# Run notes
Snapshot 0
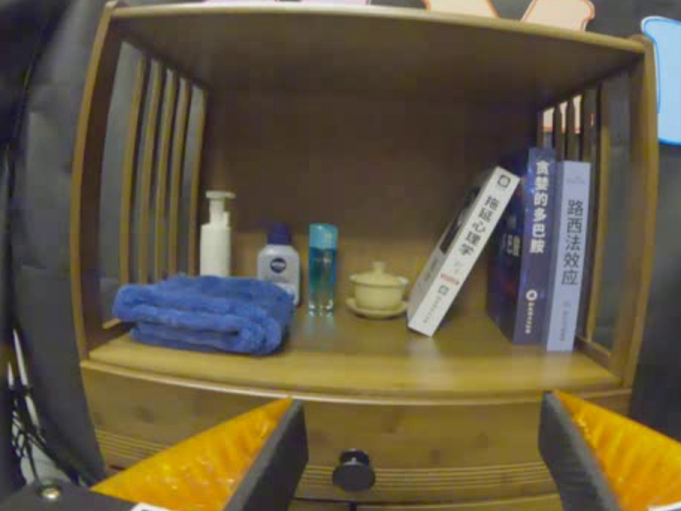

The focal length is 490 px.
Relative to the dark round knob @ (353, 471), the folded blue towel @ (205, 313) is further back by 108 mm.
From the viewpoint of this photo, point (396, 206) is 754 mm away.
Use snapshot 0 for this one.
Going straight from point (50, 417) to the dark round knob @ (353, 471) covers 787 mm.
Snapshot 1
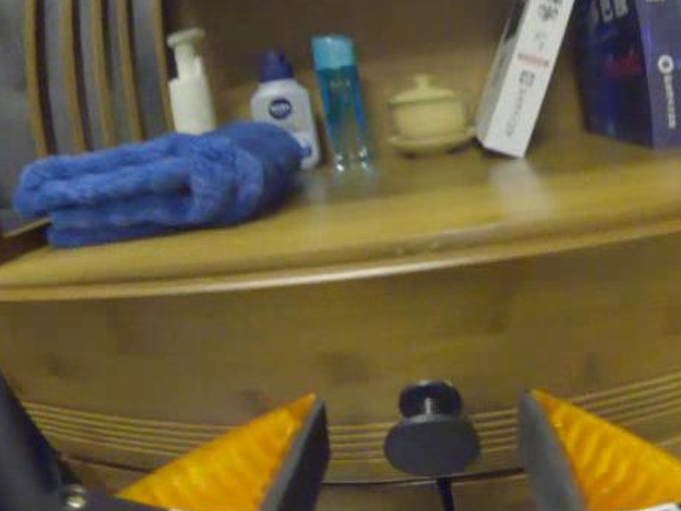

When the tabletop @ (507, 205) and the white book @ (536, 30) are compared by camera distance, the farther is the white book.
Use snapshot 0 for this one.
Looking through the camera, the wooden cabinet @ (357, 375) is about 458 mm away.
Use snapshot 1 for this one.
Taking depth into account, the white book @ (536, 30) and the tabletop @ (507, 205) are 195 mm apart.
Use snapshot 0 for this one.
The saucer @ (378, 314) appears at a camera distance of 660 mm.
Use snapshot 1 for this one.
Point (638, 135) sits 318 mm from the camera.
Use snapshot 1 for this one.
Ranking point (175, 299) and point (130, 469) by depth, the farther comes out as point (130, 469).
